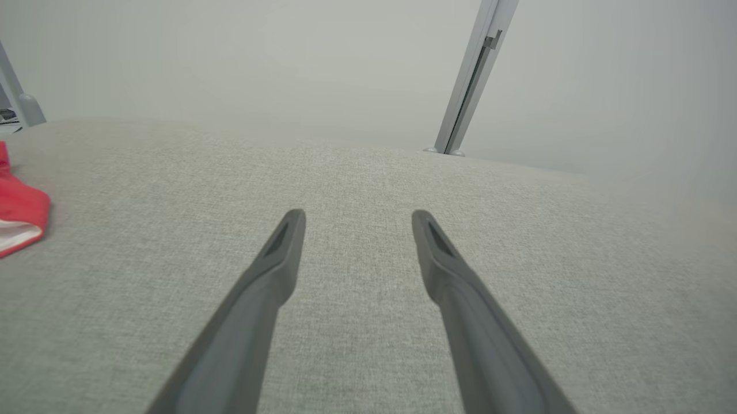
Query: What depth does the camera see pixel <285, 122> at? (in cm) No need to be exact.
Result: Approximately 65 cm
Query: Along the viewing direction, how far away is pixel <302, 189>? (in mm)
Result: Approximately 257 mm
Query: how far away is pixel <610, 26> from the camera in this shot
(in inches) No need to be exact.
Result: Approximately 21 in
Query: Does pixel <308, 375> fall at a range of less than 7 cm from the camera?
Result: No
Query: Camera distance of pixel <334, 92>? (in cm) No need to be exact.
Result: Approximately 61 cm
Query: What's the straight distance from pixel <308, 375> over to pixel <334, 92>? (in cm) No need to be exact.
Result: Approximately 57 cm
